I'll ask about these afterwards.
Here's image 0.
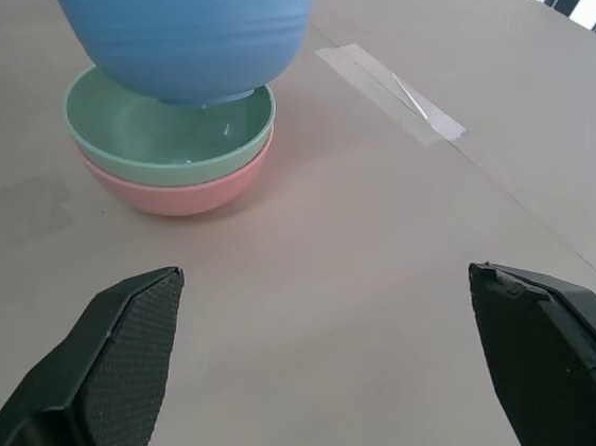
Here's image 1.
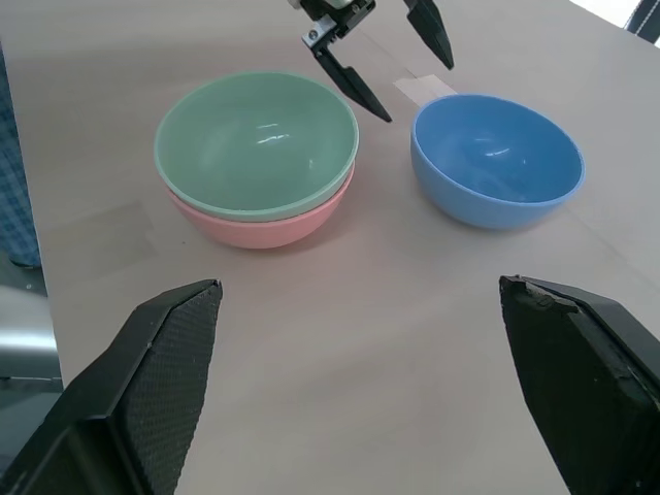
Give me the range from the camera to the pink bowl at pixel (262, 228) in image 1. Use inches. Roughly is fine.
10 inches
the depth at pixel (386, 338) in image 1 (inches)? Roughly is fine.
10 inches
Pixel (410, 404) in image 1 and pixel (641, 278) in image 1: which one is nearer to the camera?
pixel (410, 404) in image 1
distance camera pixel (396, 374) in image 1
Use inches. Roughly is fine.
10 inches
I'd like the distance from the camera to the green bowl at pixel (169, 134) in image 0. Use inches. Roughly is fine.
12 inches
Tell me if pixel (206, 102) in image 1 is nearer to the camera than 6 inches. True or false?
false
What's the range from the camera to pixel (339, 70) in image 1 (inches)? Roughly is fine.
13 inches
